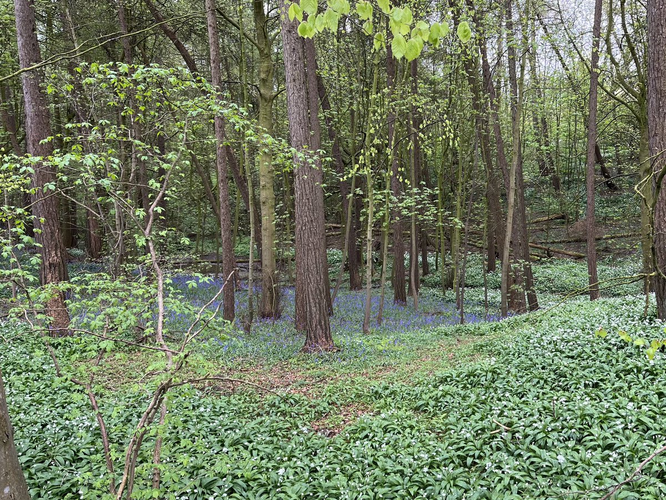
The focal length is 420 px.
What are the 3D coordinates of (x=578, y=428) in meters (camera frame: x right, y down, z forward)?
(2.73, 1.98, 4.63)

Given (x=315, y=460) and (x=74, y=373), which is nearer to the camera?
(x=74, y=373)

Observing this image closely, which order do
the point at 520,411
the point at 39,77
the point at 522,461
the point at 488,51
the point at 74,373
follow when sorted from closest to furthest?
the point at 74,373 → the point at 522,461 → the point at 520,411 → the point at 39,77 → the point at 488,51

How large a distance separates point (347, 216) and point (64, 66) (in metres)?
11.4

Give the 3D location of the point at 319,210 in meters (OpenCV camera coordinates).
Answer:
(-0.28, -0.85, 9.08)

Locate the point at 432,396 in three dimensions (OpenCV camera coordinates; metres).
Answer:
(1.49, 2.21, 6.26)

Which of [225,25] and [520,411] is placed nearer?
[520,411]

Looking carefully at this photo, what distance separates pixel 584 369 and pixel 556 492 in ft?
9.28

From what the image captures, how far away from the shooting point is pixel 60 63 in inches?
514

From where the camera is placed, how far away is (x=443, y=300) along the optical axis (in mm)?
18594

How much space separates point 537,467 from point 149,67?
6.44 meters

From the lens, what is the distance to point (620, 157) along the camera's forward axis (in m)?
32.5

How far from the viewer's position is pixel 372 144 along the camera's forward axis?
11469mm

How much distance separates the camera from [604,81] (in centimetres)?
1571

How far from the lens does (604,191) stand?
3127cm

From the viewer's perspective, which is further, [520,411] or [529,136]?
[529,136]

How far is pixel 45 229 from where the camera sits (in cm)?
930

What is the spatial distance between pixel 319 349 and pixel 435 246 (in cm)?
1635

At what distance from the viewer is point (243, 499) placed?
13.5ft

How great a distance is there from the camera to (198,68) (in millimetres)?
17953

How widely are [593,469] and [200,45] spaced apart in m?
19.4

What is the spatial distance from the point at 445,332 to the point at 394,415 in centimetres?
628

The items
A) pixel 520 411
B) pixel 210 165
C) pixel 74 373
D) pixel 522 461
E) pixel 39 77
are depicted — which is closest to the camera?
pixel 74 373
